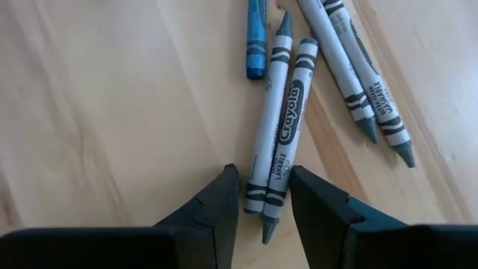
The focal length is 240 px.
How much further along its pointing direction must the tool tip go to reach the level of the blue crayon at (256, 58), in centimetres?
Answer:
1.6 cm
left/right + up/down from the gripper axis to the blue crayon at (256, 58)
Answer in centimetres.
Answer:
Left by 0.5 cm and up by 4.9 cm
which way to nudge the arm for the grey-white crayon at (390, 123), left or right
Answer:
Right
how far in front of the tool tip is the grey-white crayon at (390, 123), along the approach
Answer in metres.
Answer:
0.006 m
